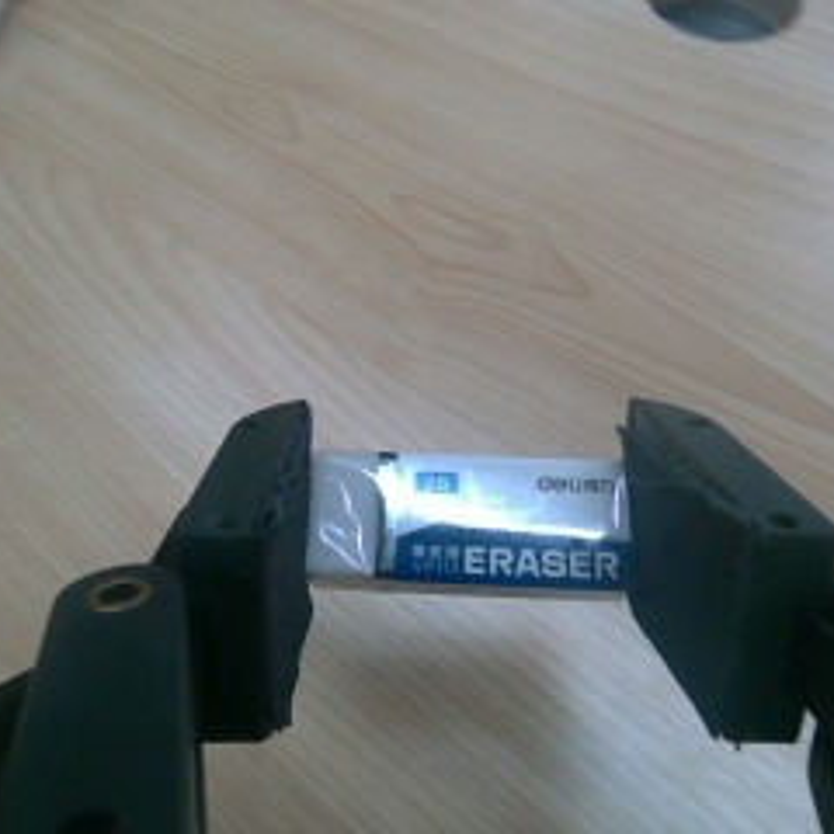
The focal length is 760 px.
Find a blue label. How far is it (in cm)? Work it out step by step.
Position in the image: (446, 554)
Edges: (398, 552), (634, 564)
Apparent span = √((634 - 398)² + (564 - 552)²) = 236 px
Physical span ≈ 2.7 cm
Distance from the camera = focal length · physical span / apparent span = 760 · 2.7 / 236 = 8.7 cm
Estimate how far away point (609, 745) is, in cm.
14.2
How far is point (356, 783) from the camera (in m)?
0.141
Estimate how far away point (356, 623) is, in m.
0.155
